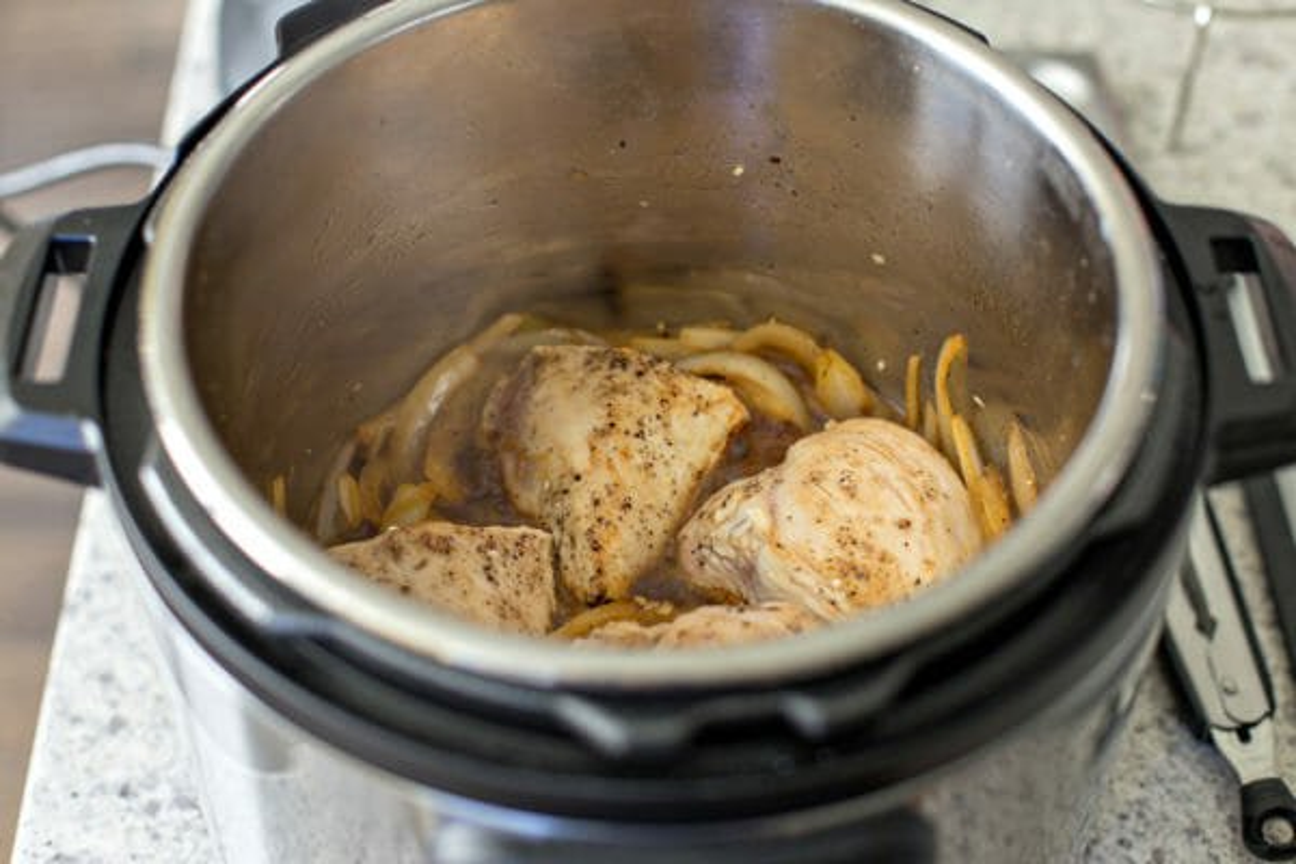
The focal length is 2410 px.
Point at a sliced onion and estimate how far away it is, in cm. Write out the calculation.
Position in the image: (437, 394)
Opposite edges: (389, 474), (510, 314)
Apparent size = sqrt((510 - 389)^2 + (474 - 314)^2) = 201 px
Real size: about 6.0 cm
Depth = focal length * real size / apparent size = 2410 * 6.0 / 201 = 71.9 cm
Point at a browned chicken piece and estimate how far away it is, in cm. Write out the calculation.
Position in the image: (837, 523)
Opposite edges: (679, 554), (966, 497)
Apparent size = sqrt((966 - 679)^2 + (554 - 497)^2) = 293 px
Real size: about 7.9 cm
Depth = focal length * real size / apparent size = 2410 * 7.9 / 293 = 65.0 cm
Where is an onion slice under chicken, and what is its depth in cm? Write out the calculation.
Position in the image: (752, 383)
Opposite edges: (685, 357), (808, 413)
Apparent size = sqrt((808 - 685)^2 + (413 - 357)^2) = 135 px
Real size: about 4.1 cm
Depth = focal length * real size / apparent size = 2410 * 4.1 / 135 = 73.2 cm
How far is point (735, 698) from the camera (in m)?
0.511
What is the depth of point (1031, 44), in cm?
91.1
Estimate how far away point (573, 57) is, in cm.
66.8
